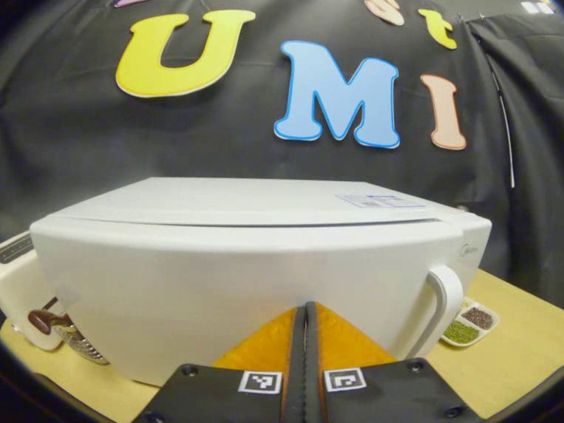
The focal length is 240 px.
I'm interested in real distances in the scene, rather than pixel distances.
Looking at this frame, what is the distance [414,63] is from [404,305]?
83.4cm

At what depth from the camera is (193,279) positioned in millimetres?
129

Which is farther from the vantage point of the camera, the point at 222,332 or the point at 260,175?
the point at 260,175

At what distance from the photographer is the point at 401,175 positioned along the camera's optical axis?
0.60 meters

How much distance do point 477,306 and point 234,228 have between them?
21.61 inches

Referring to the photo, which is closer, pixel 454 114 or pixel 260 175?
pixel 260 175

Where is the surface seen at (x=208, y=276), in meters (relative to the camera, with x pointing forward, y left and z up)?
(0.130, 0.043, -0.043)

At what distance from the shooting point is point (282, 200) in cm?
23.0

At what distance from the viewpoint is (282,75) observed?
1.578 feet

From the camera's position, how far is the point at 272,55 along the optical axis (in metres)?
0.46

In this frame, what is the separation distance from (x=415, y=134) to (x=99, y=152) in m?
0.85

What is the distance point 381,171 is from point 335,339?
1.884 feet

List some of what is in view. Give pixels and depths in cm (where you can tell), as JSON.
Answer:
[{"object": "toaster", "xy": [13, 275]}, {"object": "white door handle", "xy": [442, 305], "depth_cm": 13.2}, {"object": "white microwave", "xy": [259, 275], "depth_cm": 13.4}]

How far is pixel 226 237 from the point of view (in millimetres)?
133

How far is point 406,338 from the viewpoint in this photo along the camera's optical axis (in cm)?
17.9

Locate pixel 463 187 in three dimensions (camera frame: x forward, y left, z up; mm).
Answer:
(644, -634, 85)

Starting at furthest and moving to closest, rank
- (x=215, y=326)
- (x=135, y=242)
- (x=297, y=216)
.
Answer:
(x=297, y=216) → (x=215, y=326) → (x=135, y=242)

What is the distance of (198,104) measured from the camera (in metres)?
0.45
